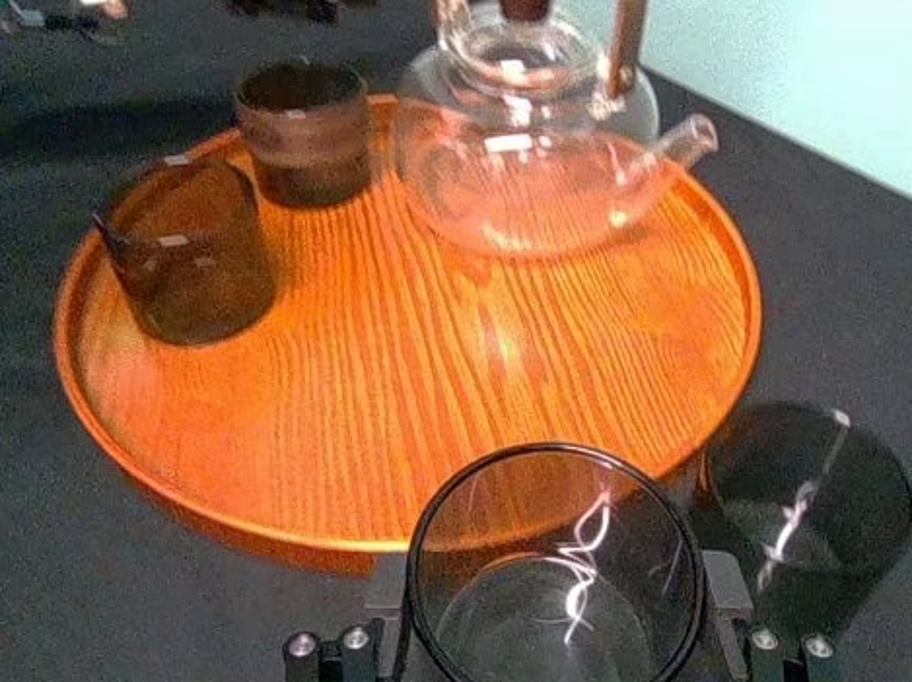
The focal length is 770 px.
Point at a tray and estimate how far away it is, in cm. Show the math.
Location: (409, 399)
Edge pixels: (75, 412), (734, 223)
Apparent span = sqrt((734 - 75)^2 + (412 - 223)^2) = 686 px
Real span ≈ 31.9 cm
Depth = focal length * real span / apparent span = 770 * 31.9 / 686 = 35.8 cm
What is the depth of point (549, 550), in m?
0.211
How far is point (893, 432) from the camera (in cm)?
32.7
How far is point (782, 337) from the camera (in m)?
0.369
